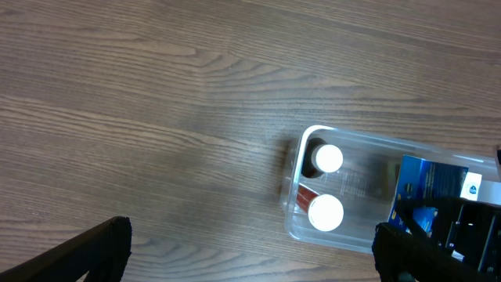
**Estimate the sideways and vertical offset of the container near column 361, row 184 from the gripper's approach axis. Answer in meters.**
right 0.169 m, down 0.159 m

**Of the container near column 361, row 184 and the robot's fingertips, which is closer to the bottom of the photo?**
the robot's fingertips

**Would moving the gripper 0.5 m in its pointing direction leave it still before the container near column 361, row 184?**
nope

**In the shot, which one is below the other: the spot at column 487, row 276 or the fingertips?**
the spot at column 487, row 276

